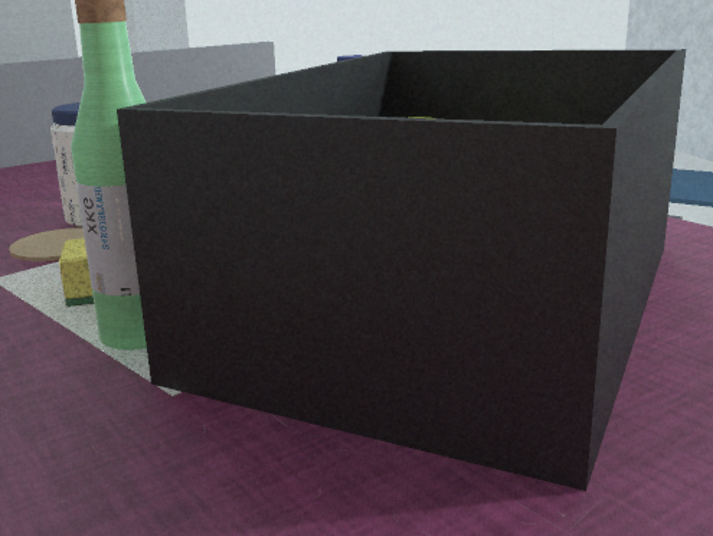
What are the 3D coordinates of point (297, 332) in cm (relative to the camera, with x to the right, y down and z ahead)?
(-3.2, 3.4, 41.1)

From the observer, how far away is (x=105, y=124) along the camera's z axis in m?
0.473

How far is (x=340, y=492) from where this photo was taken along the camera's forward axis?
14.54 inches

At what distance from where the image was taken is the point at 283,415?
0.434 meters

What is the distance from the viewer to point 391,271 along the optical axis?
0.374m

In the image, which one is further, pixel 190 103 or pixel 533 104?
pixel 533 104

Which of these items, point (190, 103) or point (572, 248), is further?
point (190, 103)

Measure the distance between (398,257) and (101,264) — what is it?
0.231 meters

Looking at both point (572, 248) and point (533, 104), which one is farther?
point (533, 104)

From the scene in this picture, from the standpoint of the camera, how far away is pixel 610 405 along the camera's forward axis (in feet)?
1.380

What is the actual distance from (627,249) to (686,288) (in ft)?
0.754

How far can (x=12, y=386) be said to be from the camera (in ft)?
1.556

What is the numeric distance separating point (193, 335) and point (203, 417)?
47 mm

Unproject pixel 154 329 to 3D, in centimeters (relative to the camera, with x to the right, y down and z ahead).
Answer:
(-12.1, 3.7, 45.7)

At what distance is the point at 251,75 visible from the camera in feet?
4.333

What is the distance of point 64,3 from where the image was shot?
4.996ft

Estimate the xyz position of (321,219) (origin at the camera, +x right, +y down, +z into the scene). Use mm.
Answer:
(-17, -24, 382)

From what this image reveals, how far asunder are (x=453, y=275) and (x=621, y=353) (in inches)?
5.57

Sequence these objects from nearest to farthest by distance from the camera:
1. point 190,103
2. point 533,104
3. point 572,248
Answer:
point 572,248 < point 190,103 < point 533,104

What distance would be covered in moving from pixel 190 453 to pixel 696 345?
12.96 inches

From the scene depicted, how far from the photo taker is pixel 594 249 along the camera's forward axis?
32.9 centimetres

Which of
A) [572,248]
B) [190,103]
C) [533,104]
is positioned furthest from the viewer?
[533,104]

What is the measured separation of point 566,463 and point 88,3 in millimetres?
374
